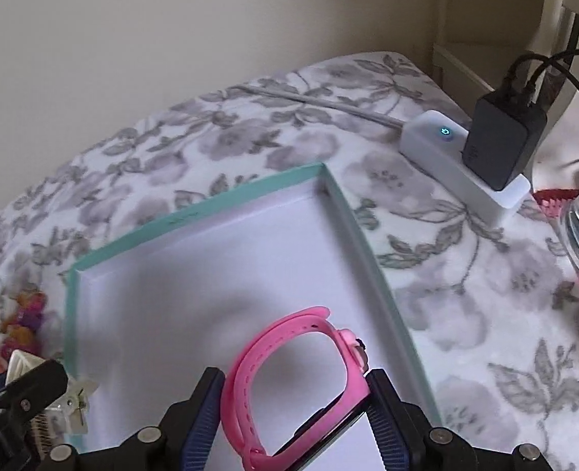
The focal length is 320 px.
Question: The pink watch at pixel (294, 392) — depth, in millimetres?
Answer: Approximately 170 mm.

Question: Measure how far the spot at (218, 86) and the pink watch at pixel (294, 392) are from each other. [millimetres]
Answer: Approximately 400 mm.

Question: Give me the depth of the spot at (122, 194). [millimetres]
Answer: Approximately 304 mm.

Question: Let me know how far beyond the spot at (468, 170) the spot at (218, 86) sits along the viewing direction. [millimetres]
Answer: Approximately 195 mm.

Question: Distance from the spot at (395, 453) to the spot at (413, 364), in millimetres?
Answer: Approximately 93 mm.

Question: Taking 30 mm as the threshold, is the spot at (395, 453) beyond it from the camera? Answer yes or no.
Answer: Yes.

